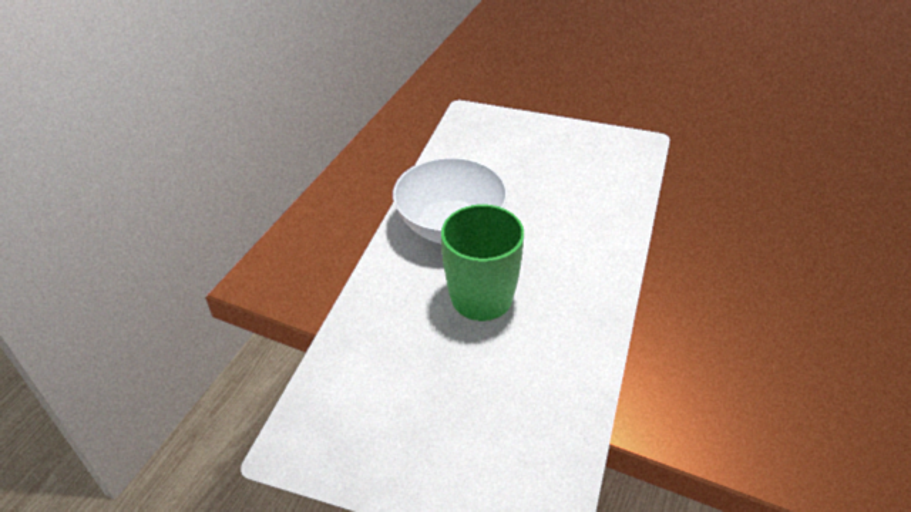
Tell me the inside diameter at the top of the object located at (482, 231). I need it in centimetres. 5.9 centimeters
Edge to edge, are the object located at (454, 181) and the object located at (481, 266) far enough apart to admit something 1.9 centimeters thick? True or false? false
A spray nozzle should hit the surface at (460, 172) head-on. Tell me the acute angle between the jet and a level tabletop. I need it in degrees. 25°
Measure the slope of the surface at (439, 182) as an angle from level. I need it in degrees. 57°
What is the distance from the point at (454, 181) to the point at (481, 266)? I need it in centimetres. 16.6 centimeters
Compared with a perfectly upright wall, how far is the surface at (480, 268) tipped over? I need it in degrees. 0°
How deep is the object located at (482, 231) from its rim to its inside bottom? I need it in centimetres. 7.3 centimeters
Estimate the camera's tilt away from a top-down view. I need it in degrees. 45°
